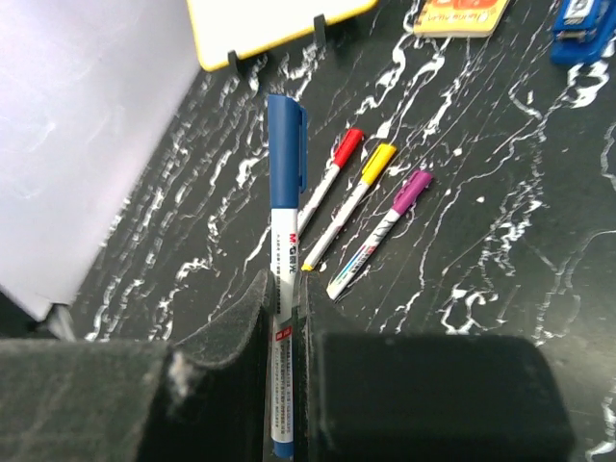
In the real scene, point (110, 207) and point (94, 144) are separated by 0.11 m, point to point.
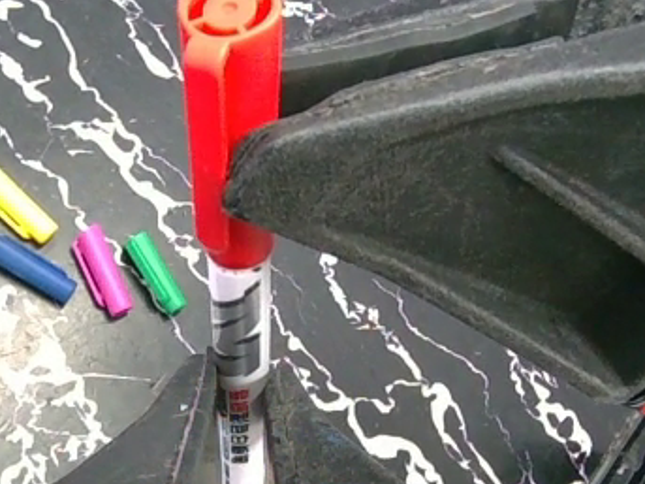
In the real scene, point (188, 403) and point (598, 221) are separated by 0.07 m, point to point.
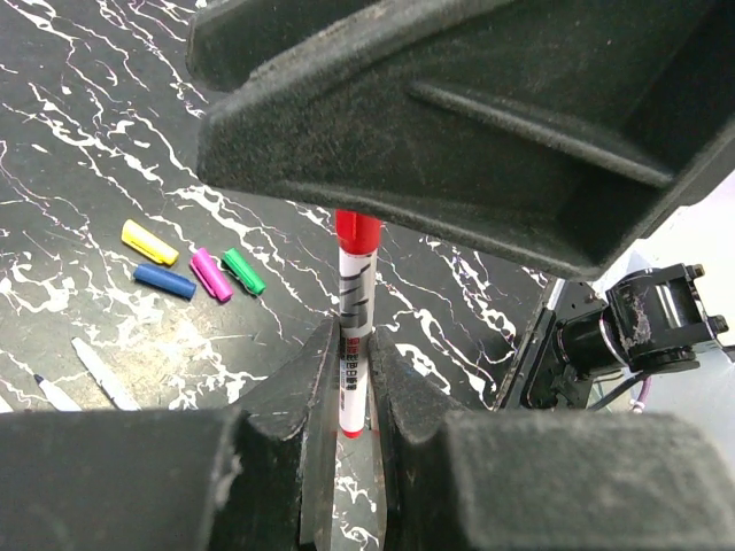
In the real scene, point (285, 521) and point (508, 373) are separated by 0.41 m, point to point.
